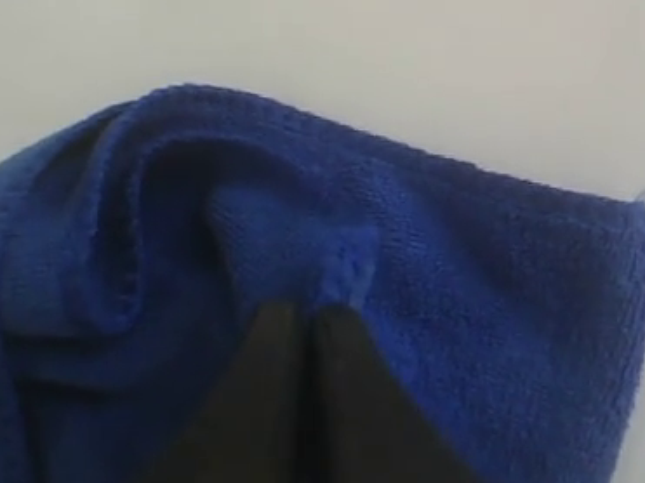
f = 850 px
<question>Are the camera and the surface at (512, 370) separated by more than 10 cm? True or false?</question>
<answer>true</answer>
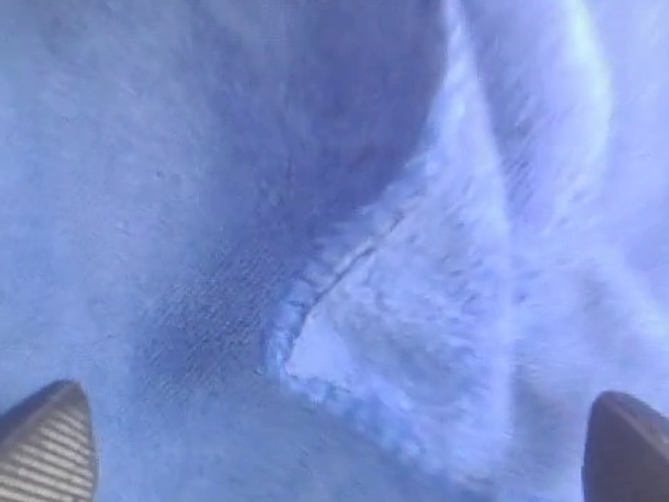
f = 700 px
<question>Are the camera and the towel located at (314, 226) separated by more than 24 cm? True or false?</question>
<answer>false</answer>
